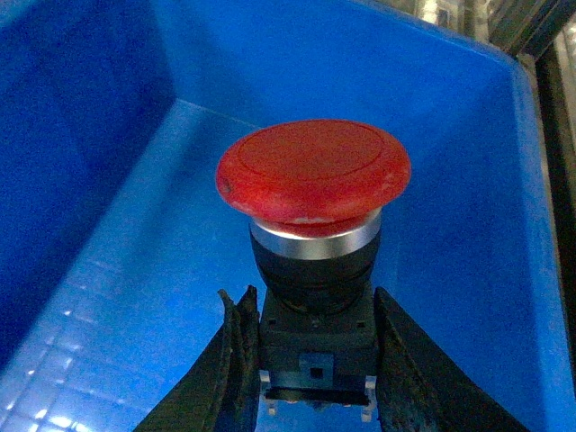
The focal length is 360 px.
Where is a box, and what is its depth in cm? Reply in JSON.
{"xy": [467, 135], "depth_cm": 29.9}
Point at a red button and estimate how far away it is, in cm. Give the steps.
Position in the image: (312, 172)
Edge pixels: (216, 175), (409, 175)
Apparent size = 409 - 216 = 193 px
Actual size ~ 3.9 cm
Distance = focal length * actual size / apparent size = 360 * 3.9 / 193 = 7.3 cm
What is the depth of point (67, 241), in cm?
29.6
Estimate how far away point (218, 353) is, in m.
0.073
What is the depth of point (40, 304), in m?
0.270
